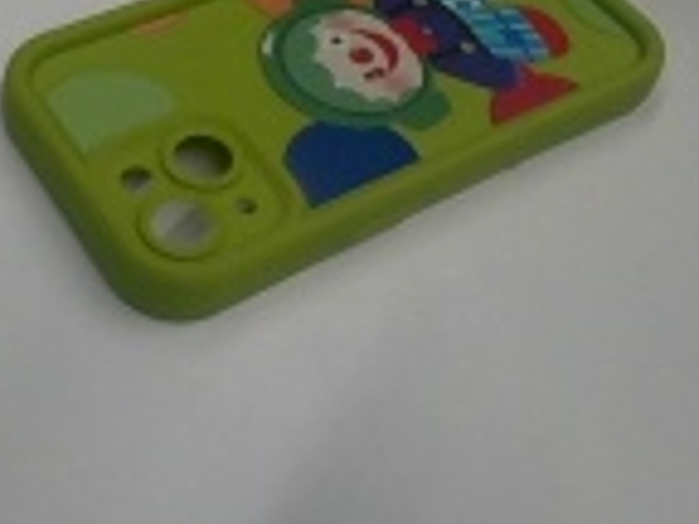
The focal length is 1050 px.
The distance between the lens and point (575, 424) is 0.21 m.
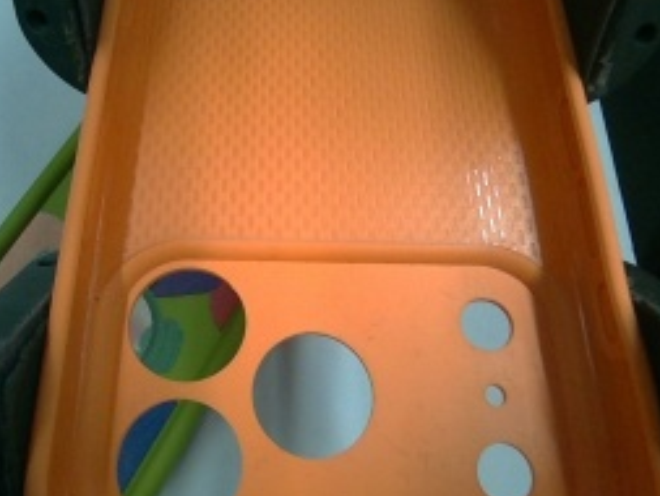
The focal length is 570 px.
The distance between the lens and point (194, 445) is 0.15 m.
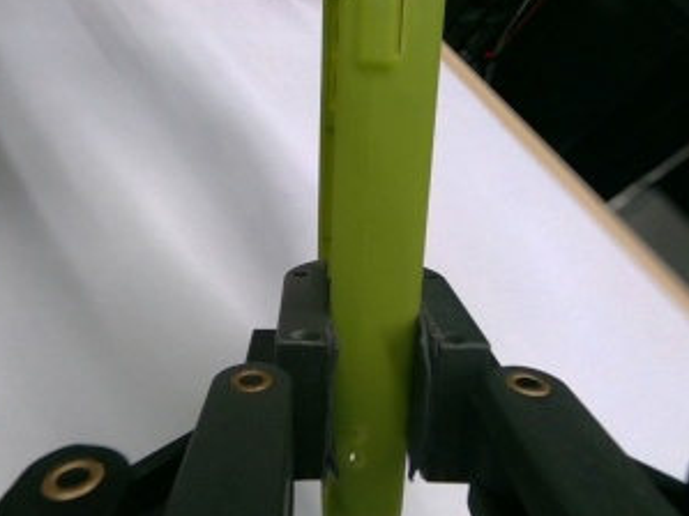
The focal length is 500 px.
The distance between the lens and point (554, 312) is 0.27 m.
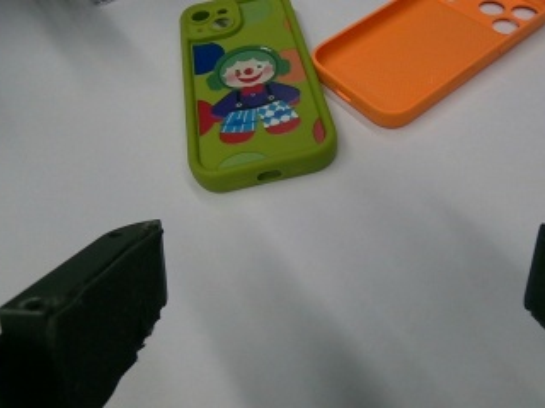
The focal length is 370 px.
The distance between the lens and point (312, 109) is 0.19 m.
